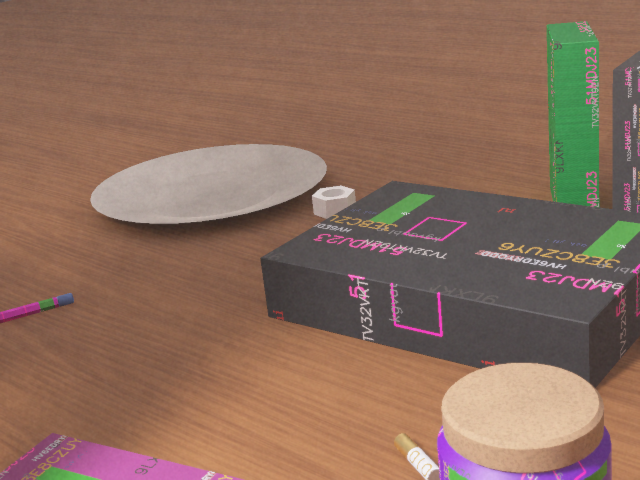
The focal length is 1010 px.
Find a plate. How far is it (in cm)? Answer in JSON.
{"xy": [208, 183], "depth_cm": 115.2}
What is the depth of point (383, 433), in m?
0.645
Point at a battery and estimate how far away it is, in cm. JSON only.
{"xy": [417, 457], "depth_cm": 60.0}
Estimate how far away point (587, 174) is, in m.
0.924
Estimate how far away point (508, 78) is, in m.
1.477
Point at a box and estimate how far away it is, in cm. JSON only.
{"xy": [468, 278], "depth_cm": 72.2}
